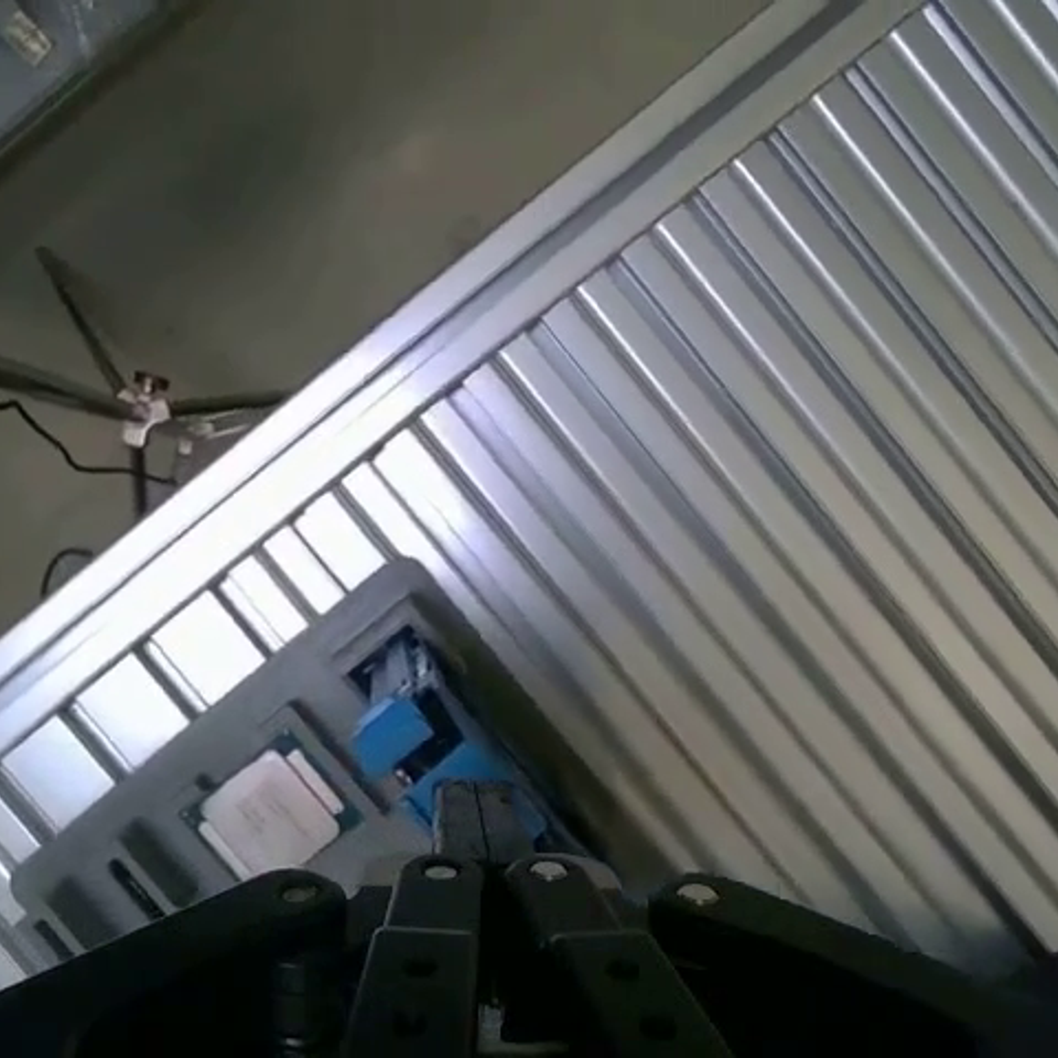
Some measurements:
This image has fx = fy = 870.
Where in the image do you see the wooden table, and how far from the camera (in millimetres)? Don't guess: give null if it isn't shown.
null
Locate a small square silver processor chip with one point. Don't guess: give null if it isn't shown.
(272, 807)
